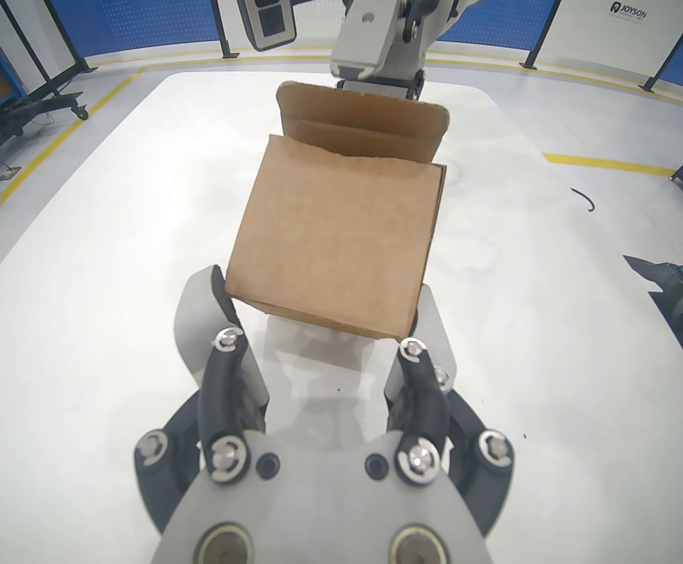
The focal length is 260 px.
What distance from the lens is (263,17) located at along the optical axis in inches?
6.36

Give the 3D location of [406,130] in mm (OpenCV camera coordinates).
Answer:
(33, -63, 101)

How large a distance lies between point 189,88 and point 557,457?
24.96 inches

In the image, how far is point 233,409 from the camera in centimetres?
7.0

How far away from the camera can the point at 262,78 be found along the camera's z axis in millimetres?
440

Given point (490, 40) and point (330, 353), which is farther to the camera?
point (490, 40)

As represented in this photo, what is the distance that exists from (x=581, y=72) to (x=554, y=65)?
0.272 metres

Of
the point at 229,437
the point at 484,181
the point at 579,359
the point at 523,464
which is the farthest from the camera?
the point at 484,181

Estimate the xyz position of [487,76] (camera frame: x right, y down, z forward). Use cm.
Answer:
(141.0, -183.6, 209.1)

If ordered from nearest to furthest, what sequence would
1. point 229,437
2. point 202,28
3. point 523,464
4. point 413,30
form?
point 229,437 < point 413,30 < point 523,464 < point 202,28

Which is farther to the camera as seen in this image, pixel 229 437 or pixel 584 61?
pixel 584 61

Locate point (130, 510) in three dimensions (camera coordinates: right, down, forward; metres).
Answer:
(-0.100, 0.114, 0.118)

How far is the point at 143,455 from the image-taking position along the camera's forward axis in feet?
0.219

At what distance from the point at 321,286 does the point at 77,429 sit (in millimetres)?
171

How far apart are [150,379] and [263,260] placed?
11.9 centimetres

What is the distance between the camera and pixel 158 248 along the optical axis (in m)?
0.218

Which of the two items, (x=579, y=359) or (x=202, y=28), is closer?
(x=579, y=359)

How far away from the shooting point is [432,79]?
199.4 centimetres

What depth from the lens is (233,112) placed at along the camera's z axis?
1.192 feet

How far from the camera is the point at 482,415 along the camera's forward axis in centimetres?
15.2

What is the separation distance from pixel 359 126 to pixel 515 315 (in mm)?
182

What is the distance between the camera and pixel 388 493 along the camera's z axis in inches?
2.10

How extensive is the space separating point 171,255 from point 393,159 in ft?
0.636
